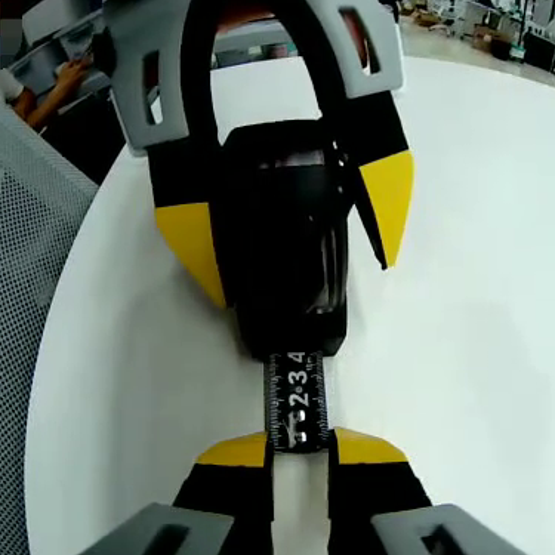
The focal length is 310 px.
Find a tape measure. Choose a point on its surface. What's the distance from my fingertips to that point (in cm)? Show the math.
Where the fingertips would meet: pixel (314, 429), depth ≈ 12.5 cm
Tape measure: pixel (293, 375), depth ≈ 12.9 cm
Ahead = object depth − fingertip depth = 12.9 − 12.5 = 0.4 cm
Right of the fingertips ≈ -0.9 cm
Down from the fingertips ≈ -2.4 cm
Distance = √(ahead² + right² + down²) = √(0.4² + (-0.9)² + (-2.4)²) = 2.6 cm
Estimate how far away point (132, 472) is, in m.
0.114
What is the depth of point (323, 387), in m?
0.127
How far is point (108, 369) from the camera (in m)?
0.143
